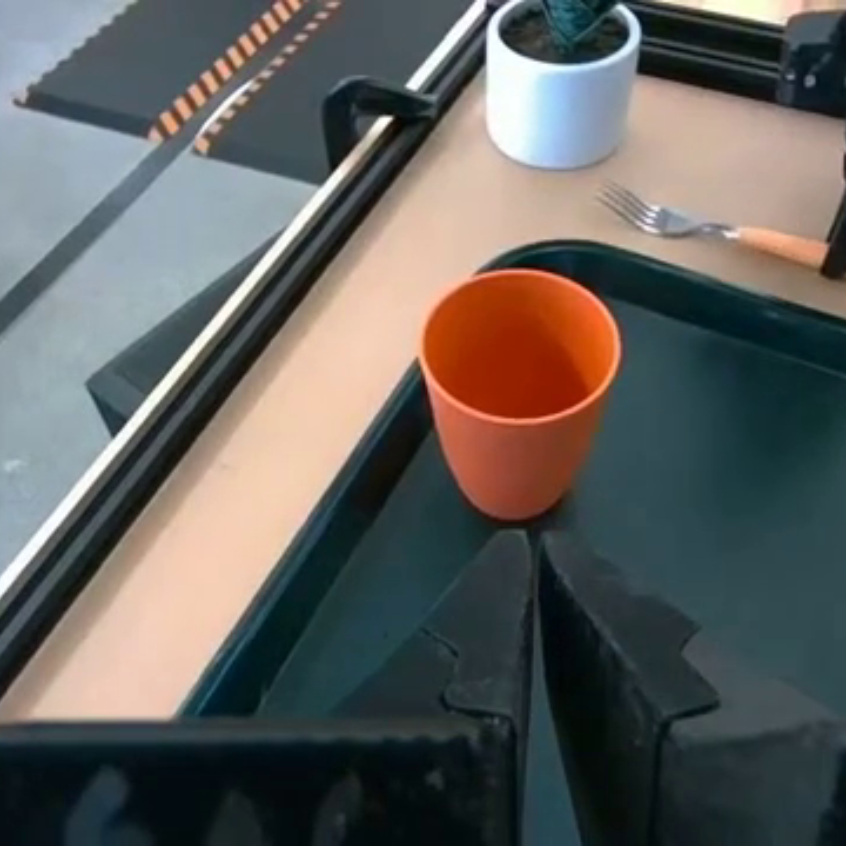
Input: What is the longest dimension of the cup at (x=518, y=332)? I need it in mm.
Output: Approximately 108 mm.
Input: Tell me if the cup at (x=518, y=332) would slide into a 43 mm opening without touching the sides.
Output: no
